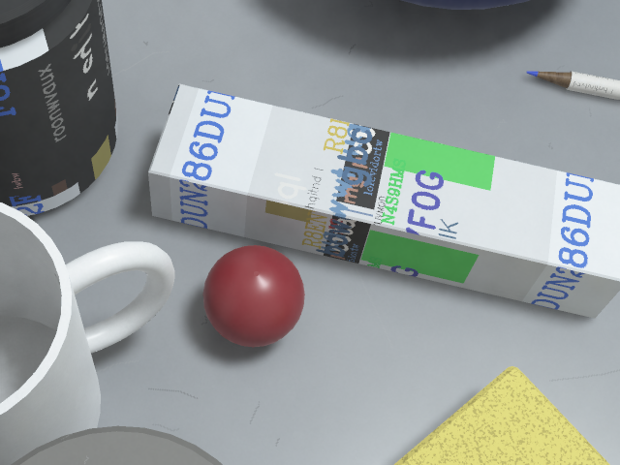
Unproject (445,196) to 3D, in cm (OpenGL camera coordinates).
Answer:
(5.5, 1.5, -39.1)

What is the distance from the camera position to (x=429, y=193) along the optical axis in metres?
0.391

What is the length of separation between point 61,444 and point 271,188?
167 millimetres

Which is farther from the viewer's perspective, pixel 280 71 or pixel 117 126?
pixel 280 71

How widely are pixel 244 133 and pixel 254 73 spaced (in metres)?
0.070

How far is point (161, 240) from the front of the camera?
41.1cm

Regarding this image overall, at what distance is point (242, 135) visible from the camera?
39.6cm

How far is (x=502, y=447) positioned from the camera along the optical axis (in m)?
0.353

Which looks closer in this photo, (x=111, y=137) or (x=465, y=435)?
(x=465, y=435)

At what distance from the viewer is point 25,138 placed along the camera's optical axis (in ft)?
1.174

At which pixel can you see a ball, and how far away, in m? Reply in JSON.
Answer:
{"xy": [254, 295], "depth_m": 0.361}

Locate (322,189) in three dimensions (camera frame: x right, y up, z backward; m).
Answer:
(0.005, 0.017, -0.387)

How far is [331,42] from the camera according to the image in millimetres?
471

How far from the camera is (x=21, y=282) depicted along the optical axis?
0.352 m

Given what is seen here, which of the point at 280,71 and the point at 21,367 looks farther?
the point at 280,71

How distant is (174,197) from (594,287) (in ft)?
0.569

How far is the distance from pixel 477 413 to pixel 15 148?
19.8 centimetres

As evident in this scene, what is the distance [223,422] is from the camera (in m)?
0.376
